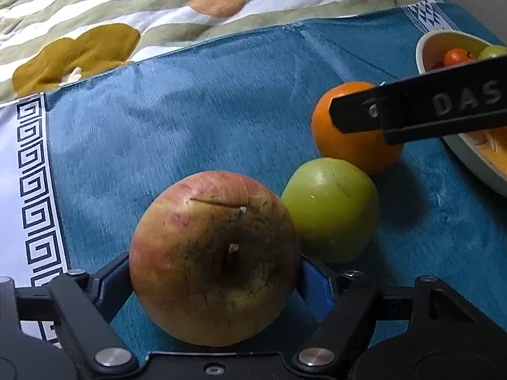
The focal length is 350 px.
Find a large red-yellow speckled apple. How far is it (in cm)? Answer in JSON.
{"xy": [214, 256], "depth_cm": 11.4}
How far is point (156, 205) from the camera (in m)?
0.123
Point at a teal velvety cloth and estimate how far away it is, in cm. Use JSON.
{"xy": [232, 102], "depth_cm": 24.5}
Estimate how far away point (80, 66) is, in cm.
56.1
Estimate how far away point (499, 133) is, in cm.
22.6
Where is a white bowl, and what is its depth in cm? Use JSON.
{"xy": [486, 163], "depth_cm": 17.5}
